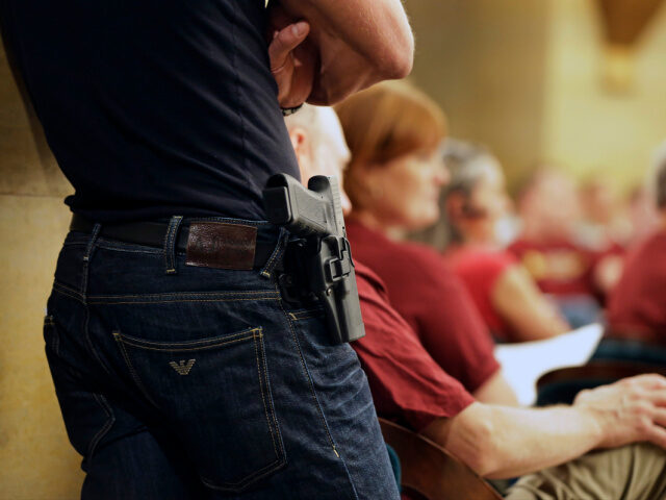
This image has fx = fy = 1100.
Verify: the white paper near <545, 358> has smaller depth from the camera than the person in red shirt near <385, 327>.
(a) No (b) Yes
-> a
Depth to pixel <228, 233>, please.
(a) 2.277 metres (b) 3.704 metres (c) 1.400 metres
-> c
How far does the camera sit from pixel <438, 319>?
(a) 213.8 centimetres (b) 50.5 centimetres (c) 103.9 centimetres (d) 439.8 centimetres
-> a
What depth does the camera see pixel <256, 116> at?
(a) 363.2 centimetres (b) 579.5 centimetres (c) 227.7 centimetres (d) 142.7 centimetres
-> d
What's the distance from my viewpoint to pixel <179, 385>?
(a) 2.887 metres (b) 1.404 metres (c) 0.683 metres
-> b
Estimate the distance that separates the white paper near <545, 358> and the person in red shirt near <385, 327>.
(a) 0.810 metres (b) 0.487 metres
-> a
